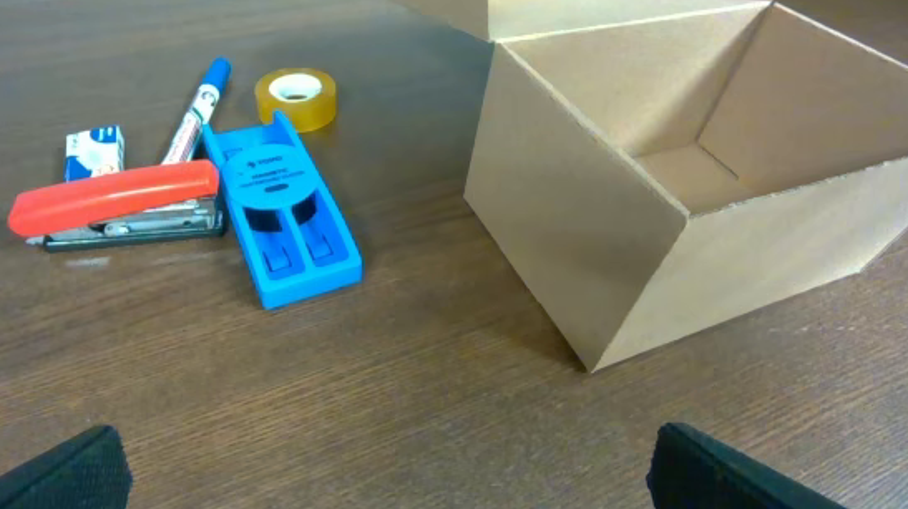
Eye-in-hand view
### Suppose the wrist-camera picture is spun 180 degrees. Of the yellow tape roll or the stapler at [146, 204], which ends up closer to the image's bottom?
The yellow tape roll.

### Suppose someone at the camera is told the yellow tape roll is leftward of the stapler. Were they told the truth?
No.

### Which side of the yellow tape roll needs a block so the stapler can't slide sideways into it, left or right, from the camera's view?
Left.

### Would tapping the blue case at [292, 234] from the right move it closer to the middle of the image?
No.

